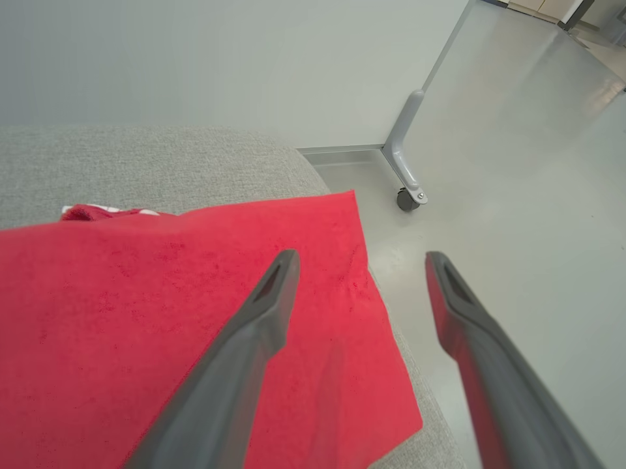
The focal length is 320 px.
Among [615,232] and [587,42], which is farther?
[587,42]

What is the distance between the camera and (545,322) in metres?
0.68

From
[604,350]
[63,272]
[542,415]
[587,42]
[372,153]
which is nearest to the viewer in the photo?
[542,415]

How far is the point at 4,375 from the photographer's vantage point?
108 mm

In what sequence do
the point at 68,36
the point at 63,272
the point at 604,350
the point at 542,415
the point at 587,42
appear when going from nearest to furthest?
the point at 542,415 → the point at 63,272 → the point at 68,36 → the point at 604,350 → the point at 587,42

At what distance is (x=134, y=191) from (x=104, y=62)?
35.3 centimetres

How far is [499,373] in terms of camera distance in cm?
6.2

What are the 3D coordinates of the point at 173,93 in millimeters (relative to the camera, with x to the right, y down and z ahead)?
(-223, -228, 545)

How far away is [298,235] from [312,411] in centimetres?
8.3

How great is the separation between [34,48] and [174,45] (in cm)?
16.7

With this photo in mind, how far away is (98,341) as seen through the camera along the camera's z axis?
4.70 inches

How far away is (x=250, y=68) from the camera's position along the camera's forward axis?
1.814ft

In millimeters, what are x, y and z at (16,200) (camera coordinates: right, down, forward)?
(-182, -21, 212)

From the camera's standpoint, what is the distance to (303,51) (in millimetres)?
559

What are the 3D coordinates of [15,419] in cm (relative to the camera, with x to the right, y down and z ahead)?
(-9.3, 5.8, 10.6)

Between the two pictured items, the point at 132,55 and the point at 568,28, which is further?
the point at 568,28

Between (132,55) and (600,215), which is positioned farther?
(600,215)

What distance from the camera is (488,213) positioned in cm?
85.7

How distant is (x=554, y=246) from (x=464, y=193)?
30.2 cm

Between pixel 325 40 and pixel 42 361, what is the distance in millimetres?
592

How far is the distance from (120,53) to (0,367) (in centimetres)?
49.6

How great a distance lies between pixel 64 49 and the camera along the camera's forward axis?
44.3 centimetres

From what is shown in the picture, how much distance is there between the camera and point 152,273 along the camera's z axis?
0.433ft
